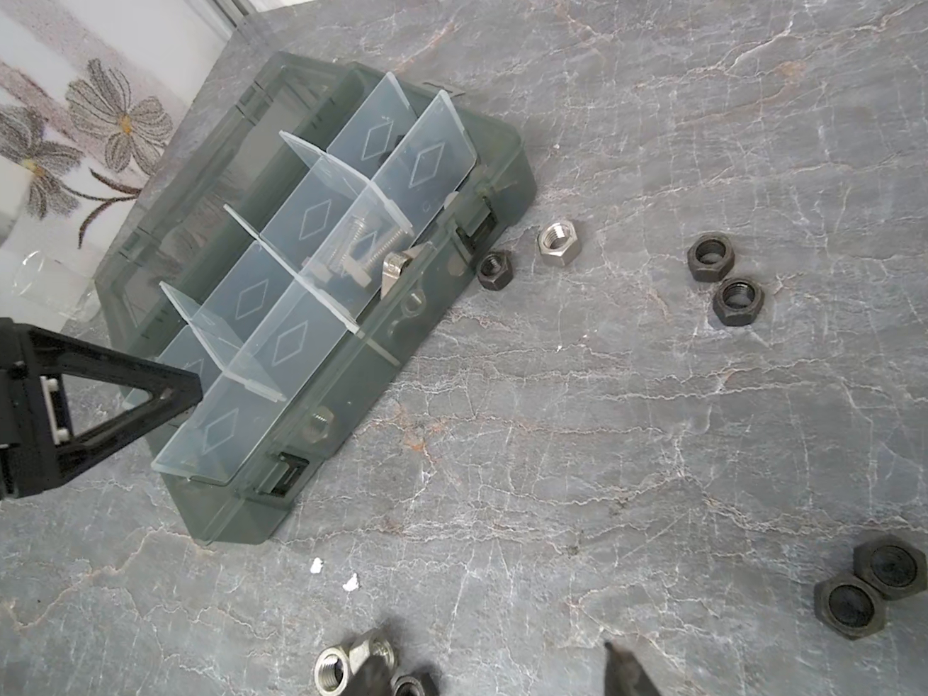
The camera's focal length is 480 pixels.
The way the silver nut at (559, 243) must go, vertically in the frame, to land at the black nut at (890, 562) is down.
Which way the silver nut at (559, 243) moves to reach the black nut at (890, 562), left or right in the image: right.
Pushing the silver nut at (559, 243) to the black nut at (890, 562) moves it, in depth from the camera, closer
